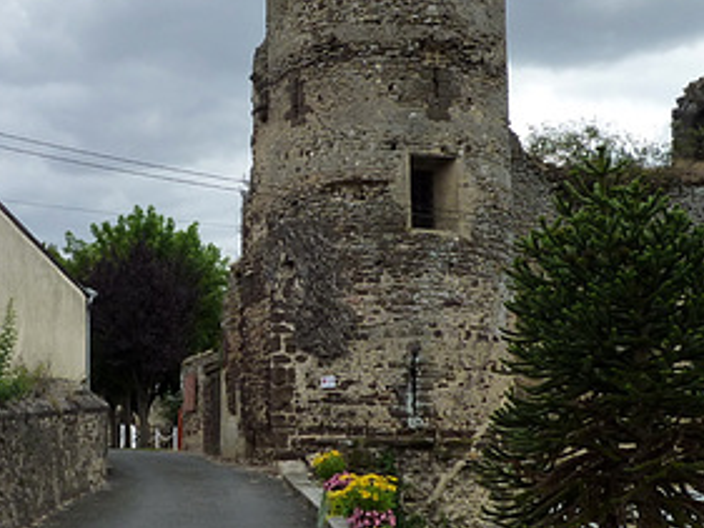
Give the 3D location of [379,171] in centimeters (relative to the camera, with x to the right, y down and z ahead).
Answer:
(47, -164, 2348)

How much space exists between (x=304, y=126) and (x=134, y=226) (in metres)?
27.1

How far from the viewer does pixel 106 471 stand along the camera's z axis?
23220 mm

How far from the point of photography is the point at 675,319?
1666 centimetres

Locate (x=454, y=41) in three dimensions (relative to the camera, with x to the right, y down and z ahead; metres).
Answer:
(1.82, -4.00, 24.09)

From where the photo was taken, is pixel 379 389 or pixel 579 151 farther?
pixel 579 151

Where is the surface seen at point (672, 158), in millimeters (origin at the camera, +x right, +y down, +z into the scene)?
(7066, -2314, 30086)

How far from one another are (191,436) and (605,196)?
2377cm

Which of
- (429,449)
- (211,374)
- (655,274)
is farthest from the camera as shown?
(211,374)

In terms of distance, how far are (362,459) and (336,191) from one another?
4772mm

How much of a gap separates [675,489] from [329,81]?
1026 centimetres

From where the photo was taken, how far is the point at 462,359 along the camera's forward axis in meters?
23.5

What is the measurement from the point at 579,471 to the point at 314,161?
878cm

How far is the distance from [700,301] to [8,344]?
9.09m

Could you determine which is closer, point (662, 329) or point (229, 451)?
point (662, 329)

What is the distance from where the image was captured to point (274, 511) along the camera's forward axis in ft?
59.4

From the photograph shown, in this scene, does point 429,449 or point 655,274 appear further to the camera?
point 429,449

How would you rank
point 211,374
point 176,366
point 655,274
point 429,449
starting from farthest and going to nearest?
point 176,366 → point 211,374 → point 429,449 → point 655,274

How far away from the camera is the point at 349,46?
23.8 meters

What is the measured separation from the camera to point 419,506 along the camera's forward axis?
74.3 feet

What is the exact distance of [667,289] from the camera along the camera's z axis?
651 inches

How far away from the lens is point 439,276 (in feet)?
77.4

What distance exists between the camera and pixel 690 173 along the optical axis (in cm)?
2912
